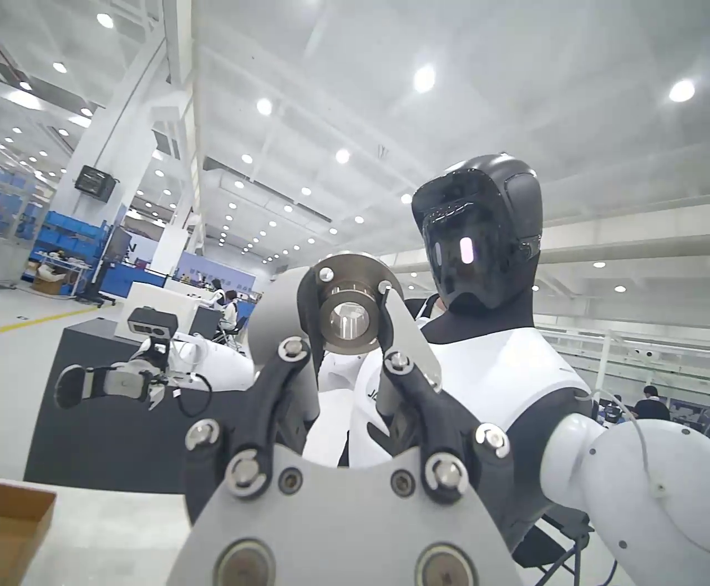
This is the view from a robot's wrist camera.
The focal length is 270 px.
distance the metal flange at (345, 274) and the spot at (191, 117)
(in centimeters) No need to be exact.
726 centimeters
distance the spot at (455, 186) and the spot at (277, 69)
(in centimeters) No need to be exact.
563 centimeters
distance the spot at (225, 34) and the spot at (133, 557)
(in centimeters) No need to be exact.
621 centimeters
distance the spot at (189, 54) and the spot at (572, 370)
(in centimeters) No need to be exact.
660 centimeters
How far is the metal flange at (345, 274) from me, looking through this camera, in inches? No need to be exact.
5 inches
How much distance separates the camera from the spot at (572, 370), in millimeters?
308 millimeters
